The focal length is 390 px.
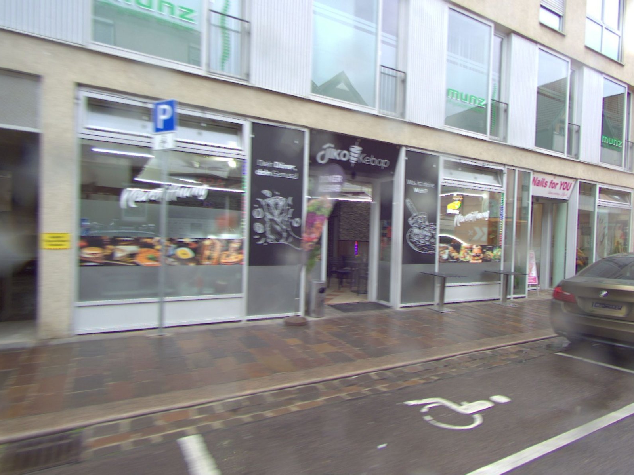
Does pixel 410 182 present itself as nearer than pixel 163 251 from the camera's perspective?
No

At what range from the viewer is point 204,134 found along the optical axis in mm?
5974

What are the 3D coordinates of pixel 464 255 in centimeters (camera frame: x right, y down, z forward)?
(340, 41, 881)

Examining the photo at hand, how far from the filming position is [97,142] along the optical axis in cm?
596

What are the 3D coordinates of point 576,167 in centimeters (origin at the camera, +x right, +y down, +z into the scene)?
(740, -193, 1081)

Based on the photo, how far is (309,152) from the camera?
270 inches

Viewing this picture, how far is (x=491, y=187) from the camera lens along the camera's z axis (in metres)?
9.14

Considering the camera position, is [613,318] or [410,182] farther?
[410,182]

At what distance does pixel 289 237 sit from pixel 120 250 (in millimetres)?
2535

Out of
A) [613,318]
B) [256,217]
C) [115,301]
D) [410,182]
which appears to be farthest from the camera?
[410,182]

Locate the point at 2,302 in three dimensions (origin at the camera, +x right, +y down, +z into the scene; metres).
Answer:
(-13.16, 2.61, 16.97)

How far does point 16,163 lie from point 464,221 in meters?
11.9

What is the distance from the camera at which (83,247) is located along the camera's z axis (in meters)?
5.32

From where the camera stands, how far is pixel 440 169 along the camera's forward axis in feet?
27.6

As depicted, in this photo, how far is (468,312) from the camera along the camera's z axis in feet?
28.9

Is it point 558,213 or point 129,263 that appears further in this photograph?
point 558,213

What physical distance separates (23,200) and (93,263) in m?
7.10

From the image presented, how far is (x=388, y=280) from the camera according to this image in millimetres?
7988

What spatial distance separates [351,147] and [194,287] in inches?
145

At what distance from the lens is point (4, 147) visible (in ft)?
33.9

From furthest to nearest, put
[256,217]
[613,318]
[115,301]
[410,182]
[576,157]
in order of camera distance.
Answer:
1. [576,157]
2. [410,182]
3. [256,217]
4. [115,301]
5. [613,318]

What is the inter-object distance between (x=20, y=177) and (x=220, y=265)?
25.7 feet

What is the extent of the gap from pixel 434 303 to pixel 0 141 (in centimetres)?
1135
